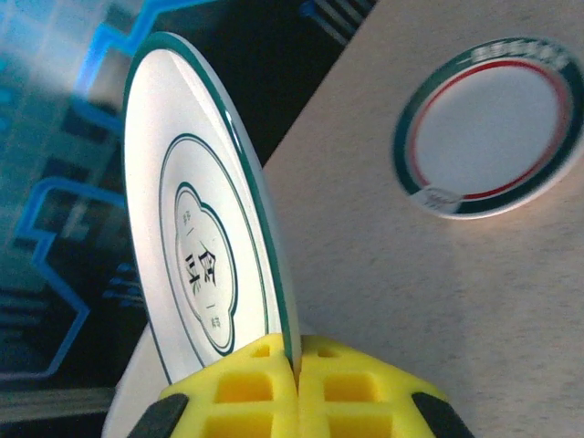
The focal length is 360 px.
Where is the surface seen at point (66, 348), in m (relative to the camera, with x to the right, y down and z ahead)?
(-0.459, 0.254, 0.715)

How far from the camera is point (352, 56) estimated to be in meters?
0.516

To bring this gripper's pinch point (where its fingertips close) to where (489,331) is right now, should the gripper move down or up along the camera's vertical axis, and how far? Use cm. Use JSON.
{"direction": "down", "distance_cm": 5.8}

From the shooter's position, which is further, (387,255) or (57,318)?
(57,318)

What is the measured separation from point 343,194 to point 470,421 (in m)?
0.276

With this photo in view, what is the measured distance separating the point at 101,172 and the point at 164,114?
42.7 cm

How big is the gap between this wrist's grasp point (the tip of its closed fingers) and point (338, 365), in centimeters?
2.2

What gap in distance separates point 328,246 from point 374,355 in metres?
0.144

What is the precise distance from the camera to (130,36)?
42.5 cm

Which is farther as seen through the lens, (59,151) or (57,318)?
(57,318)

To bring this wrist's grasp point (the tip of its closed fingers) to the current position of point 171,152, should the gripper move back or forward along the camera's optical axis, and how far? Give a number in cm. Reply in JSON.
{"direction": "forward", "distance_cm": 7.0}

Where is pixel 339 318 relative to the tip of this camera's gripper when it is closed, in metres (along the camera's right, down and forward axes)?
(0.053, 0.077, 0.325)

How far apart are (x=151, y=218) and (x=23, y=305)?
1.892 ft

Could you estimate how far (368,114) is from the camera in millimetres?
467

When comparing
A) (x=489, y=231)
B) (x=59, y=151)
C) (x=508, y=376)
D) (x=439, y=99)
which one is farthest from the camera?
(x=59, y=151)

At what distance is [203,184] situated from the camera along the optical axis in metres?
0.144

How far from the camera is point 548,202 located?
0.962 feet

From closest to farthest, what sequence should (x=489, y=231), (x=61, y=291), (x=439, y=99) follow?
(x=489, y=231), (x=439, y=99), (x=61, y=291)

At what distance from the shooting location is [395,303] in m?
0.372

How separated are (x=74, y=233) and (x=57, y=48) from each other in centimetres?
27.7

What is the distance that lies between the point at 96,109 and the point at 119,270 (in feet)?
0.988

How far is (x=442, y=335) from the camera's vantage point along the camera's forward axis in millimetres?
328

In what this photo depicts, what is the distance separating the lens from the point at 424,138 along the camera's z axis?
0.392m

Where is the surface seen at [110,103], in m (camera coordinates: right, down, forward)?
(-0.239, -0.156, 0.463)

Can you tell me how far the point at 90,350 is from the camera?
74.8 centimetres

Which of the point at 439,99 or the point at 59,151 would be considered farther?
the point at 59,151

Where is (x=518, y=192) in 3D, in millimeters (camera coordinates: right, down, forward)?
(191, -25, 300)
